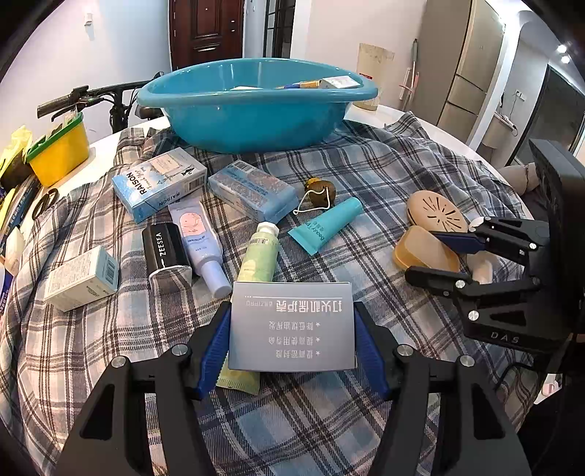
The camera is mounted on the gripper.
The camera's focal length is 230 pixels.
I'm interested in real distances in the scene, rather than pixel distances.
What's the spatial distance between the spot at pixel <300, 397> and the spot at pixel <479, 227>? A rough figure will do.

198mm

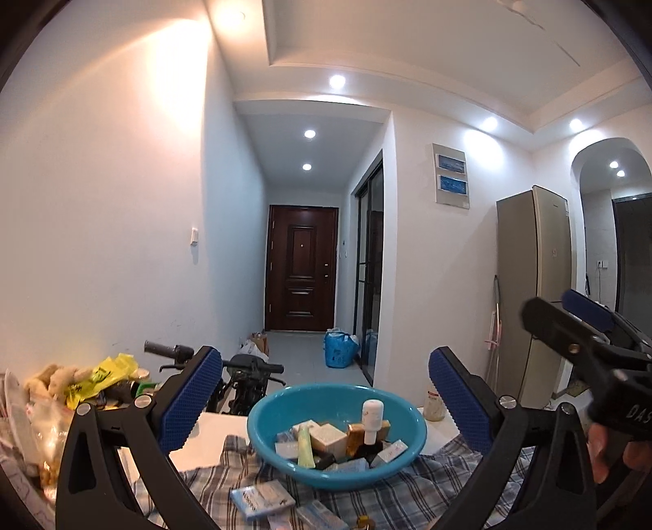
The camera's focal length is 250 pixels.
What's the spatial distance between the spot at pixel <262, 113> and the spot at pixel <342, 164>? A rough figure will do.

1439mm

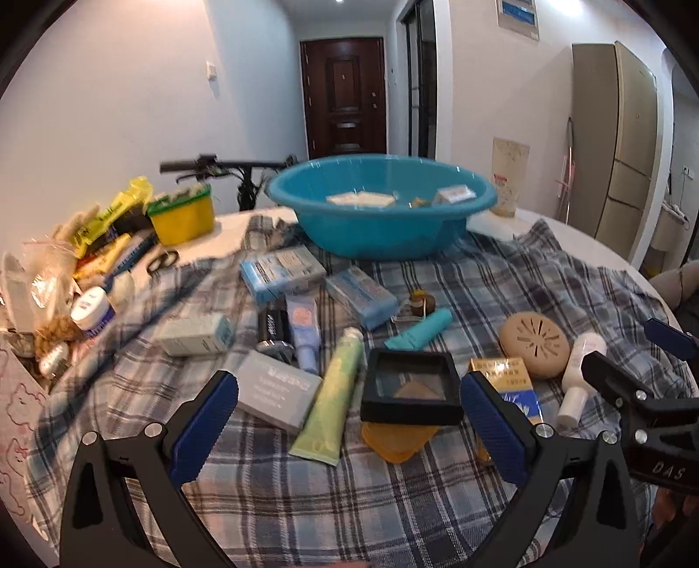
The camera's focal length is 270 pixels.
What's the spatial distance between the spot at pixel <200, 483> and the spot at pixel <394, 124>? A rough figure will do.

3903mm

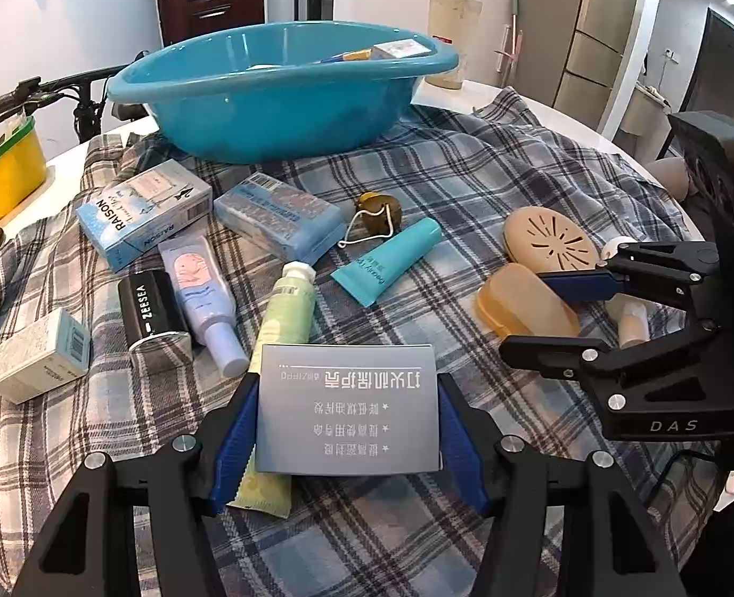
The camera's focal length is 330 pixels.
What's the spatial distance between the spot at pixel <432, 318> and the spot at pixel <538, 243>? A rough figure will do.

96mm

